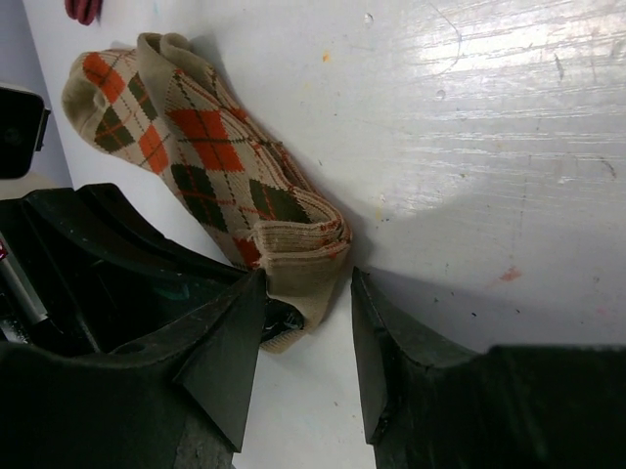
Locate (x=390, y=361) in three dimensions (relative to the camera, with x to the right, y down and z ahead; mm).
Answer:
(13, 23, 70)

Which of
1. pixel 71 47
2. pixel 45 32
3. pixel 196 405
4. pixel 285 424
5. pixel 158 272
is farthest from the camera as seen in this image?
pixel 45 32

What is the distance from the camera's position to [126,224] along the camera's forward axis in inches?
7.18

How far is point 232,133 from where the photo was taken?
0.559 feet

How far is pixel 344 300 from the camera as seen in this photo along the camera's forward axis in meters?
0.16

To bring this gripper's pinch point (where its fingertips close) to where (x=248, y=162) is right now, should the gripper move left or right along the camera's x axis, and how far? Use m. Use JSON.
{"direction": "left", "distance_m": 0.026}

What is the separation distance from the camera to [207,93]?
177mm

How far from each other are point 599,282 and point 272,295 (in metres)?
0.10

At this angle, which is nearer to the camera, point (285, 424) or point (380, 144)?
point (380, 144)

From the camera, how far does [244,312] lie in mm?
113

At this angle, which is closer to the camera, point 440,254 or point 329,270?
point 440,254

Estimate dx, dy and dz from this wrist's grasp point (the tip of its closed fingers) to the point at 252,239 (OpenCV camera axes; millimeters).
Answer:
(-27, -15, 36)

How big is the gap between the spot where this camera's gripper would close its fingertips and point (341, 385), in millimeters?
62

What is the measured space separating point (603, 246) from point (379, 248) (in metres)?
0.07

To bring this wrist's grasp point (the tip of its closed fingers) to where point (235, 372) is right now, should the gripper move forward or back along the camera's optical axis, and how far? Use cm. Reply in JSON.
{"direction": "back", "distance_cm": 4.7}

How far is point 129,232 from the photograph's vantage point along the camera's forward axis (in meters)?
0.18

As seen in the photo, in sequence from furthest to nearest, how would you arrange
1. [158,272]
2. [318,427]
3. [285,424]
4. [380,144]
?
[285,424] → [318,427] → [158,272] → [380,144]

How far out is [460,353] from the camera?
7.2 centimetres

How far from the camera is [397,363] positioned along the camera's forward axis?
0.07 m

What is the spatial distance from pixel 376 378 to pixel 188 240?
0.21 meters

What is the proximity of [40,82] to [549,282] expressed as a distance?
2.142 ft

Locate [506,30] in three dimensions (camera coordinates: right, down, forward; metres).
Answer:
(0.044, -0.048, 0.090)

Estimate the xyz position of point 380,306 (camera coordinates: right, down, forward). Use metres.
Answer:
(0.016, 0.020, 0.105)

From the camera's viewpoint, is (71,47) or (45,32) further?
(45,32)

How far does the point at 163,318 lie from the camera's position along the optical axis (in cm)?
16.7

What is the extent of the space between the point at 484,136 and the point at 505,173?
0.036ft

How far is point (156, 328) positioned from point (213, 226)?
0.197ft
